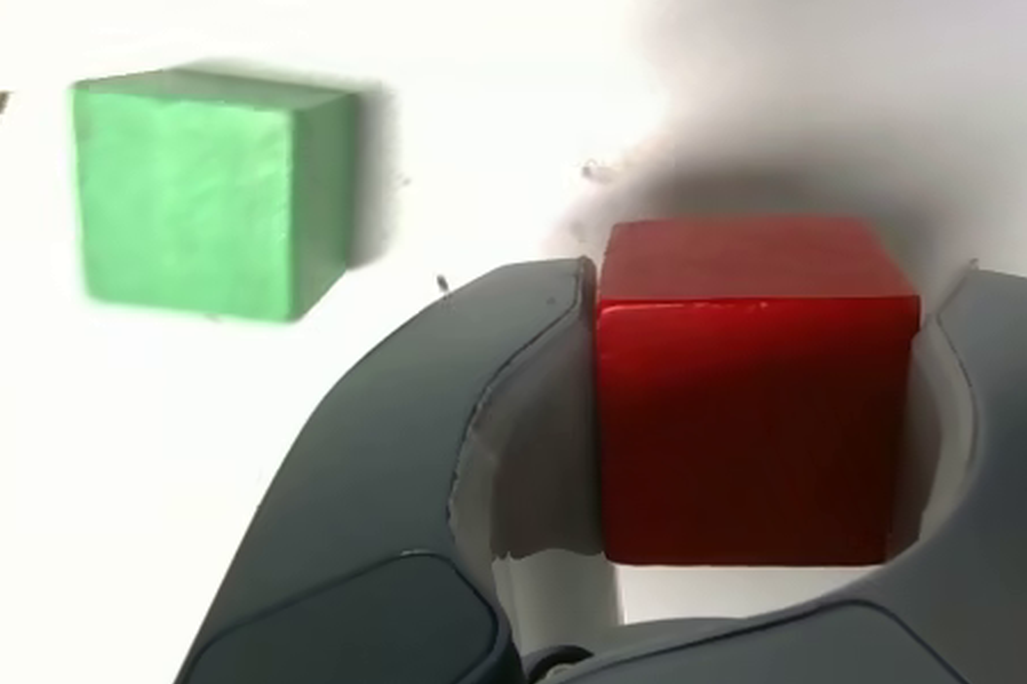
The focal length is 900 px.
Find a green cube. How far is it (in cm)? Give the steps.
Location: (218, 179)
Edge pixels: (79, 179), (352, 207)
Apparent size = √((352 - 79)² + (207 - 179)²) = 274 px
True size ≈ 5.1 cm
Depth = focal length · true size / apparent size = 900 · 5.1 / 274 = 16.8 cm
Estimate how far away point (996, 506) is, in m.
0.07
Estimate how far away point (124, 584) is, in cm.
22.9
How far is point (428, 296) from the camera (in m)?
0.20
